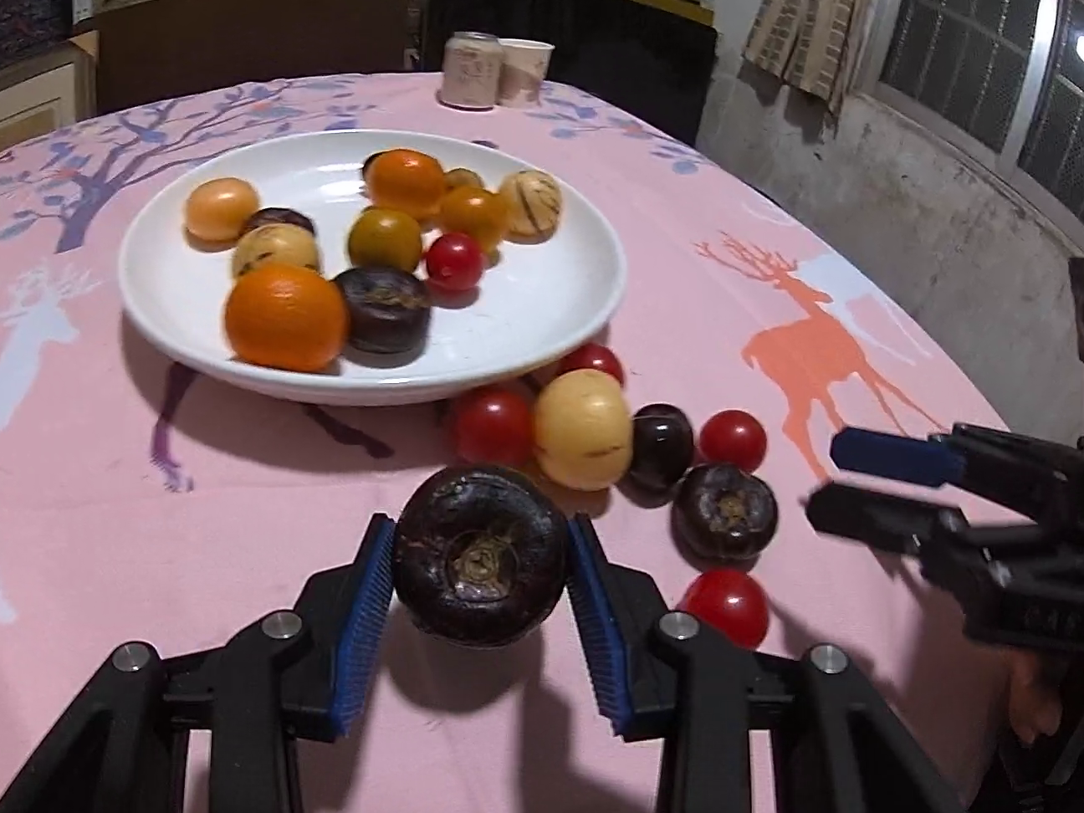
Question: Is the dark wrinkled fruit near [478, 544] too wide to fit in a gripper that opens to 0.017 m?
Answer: yes

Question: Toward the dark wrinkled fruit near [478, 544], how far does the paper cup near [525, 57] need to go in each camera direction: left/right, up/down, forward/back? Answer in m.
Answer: left 0.055 m, down 0.431 m, back 0.390 m

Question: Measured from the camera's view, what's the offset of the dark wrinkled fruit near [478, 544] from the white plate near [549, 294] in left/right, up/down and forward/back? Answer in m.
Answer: left 0.036 m, down 0.085 m, back 0.146 m

